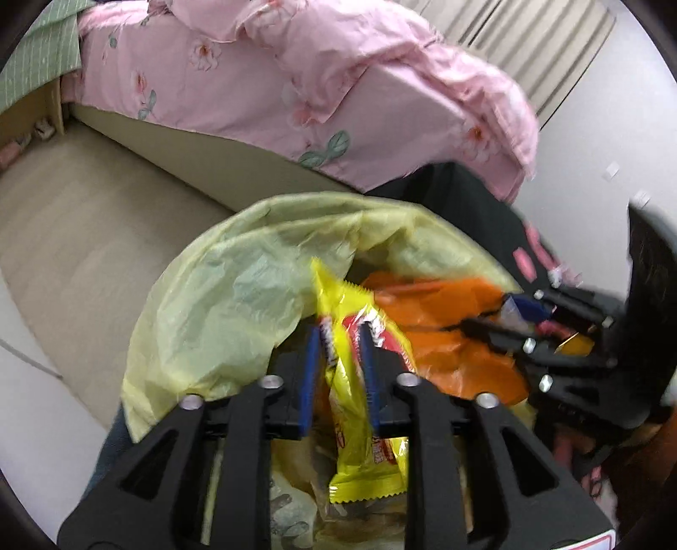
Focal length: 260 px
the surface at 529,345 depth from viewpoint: 11.1 cm
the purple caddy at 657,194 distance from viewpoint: purple caddy not visible
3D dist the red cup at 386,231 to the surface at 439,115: no red cup in view
